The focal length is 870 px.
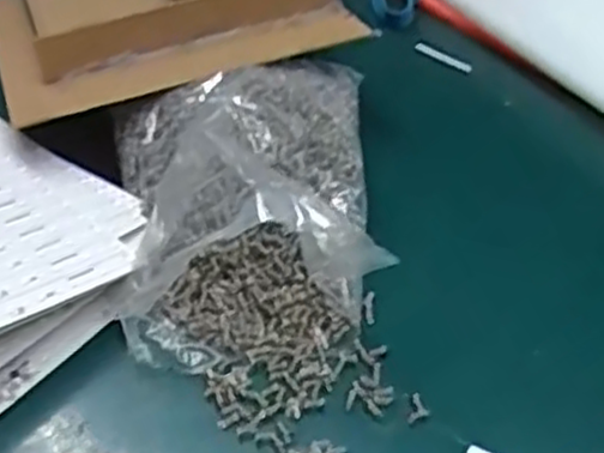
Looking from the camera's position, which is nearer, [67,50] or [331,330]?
[331,330]

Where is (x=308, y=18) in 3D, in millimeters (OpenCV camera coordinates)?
(5, -153, 639)

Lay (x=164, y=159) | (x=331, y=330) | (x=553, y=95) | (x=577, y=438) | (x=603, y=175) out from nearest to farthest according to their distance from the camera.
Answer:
(x=577, y=438)
(x=331, y=330)
(x=164, y=159)
(x=603, y=175)
(x=553, y=95)

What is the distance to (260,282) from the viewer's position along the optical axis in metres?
0.519

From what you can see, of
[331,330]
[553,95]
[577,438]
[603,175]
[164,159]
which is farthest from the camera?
[553,95]

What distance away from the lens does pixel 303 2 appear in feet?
2.115

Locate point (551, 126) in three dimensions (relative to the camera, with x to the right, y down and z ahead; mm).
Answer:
(187, -75, 654)

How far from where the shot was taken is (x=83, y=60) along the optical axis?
59.8 cm

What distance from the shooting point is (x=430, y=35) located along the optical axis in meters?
0.745

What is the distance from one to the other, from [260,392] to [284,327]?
1.74 inches

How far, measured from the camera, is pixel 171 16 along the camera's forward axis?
0.610 meters

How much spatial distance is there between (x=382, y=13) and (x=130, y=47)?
9.90 inches

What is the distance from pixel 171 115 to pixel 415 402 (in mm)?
243

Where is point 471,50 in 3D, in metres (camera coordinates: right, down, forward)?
(0.142, -0.147, 0.731)

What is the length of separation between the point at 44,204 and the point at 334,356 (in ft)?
0.681

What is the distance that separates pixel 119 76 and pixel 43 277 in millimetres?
183

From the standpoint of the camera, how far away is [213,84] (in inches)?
21.97

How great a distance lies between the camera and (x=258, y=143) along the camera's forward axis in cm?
53.0

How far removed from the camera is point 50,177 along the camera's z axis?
0.573 meters

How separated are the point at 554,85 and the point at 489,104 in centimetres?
6.4

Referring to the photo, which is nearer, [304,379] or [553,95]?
[304,379]

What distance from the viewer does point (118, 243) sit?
1.701ft

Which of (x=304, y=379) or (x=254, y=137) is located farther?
(x=254, y=137)
